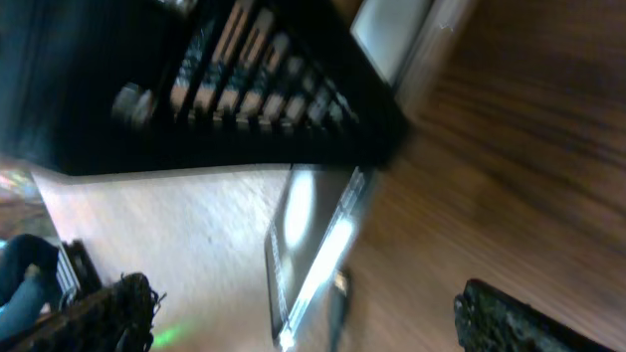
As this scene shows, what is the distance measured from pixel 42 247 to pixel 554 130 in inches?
69.43

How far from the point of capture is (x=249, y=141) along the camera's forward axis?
0.245ft

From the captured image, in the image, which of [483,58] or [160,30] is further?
[483,58]

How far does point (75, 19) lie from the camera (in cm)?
5.1

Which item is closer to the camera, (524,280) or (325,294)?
(524,280)

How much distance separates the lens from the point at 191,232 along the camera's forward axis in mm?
243

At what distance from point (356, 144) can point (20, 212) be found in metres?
2.316

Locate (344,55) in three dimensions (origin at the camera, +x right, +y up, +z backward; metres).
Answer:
(0.007, 0.028, -0.074)

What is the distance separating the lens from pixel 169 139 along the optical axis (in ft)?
0.215

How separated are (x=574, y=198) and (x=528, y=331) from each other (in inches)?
2.27

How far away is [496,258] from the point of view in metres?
0.117

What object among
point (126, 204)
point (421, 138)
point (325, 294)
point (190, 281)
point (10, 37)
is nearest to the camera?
point (10, 37)

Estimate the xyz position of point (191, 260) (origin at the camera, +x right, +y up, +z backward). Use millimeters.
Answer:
(-93, -64, -245)

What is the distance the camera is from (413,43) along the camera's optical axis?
0.131m

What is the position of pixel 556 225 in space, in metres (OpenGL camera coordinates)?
(0.080, -0.016, -0.106)

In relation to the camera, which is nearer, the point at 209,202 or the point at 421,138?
the point at 421,138

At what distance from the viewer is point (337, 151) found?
86mm

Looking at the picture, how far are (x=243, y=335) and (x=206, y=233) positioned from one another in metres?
0.073

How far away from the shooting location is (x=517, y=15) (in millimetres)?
110

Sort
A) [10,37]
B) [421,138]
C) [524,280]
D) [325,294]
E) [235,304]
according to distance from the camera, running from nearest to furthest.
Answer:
[10,37] → [524,280] → [421,138] → [325,294] → [235,304]

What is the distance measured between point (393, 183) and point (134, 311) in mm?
104

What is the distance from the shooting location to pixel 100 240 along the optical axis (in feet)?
1.248

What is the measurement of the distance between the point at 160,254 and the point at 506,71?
0.279 metres
